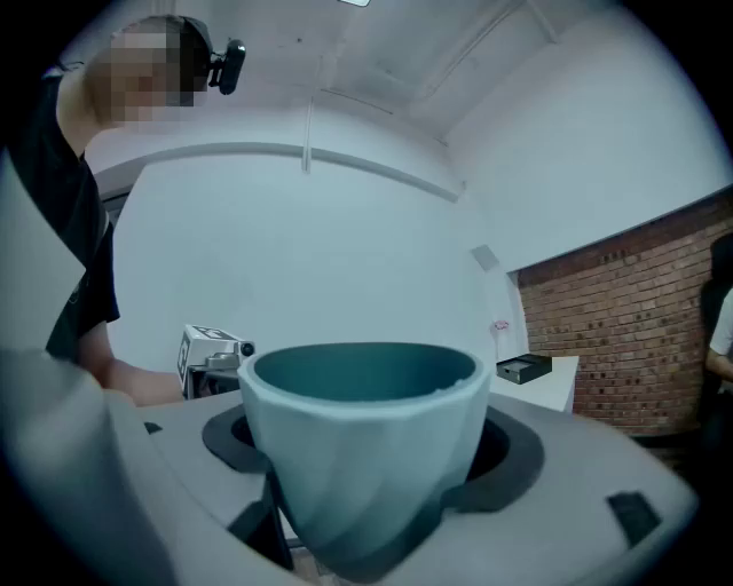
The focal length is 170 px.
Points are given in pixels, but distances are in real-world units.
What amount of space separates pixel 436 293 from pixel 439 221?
55.4 centimetres

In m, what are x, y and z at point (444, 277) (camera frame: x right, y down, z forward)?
(0.487, -0.108, 1.026)

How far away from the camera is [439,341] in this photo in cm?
90.9

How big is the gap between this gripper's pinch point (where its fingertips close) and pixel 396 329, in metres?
0.732

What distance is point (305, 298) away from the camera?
0.675 metres

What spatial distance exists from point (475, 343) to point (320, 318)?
1.020m

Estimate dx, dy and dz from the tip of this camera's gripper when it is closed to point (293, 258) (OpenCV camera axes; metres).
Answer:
(-0.301, -0.207, 0.579)

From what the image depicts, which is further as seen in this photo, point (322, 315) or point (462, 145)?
point (462, 145)

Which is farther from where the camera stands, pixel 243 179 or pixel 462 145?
pixel 462 145

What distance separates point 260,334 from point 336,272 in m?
0.397

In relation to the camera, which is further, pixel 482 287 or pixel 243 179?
pixel 482 287

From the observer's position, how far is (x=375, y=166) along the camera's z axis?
961 millimetres

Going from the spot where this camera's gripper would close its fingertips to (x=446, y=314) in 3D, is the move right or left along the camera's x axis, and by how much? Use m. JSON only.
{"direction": "right", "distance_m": 0.475}

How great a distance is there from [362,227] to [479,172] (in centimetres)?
128.0

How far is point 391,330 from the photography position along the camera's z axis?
800mm

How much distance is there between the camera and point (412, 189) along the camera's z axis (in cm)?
109.3

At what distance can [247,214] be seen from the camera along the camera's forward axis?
0.635m

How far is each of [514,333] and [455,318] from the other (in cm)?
54.1

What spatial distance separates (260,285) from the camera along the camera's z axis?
61.2 centimetres

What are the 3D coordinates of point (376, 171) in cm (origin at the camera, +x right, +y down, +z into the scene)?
(5.9, -80.9, 98.9)

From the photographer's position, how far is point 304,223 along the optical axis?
73.2 cm

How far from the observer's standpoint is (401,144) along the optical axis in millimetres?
1094

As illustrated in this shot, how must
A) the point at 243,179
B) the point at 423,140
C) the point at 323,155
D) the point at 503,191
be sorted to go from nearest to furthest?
the point at 243,179
the point at 323,155
the point at 503,191
the point at 423,140

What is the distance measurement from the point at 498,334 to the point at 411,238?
3.125 ft

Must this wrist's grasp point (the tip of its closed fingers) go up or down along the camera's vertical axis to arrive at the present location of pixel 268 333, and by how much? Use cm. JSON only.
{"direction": "down", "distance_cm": 9.3}

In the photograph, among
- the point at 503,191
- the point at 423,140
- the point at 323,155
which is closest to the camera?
the point at 323,155

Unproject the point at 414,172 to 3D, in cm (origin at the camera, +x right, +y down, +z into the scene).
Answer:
(33.2, -87.2, 105.6)
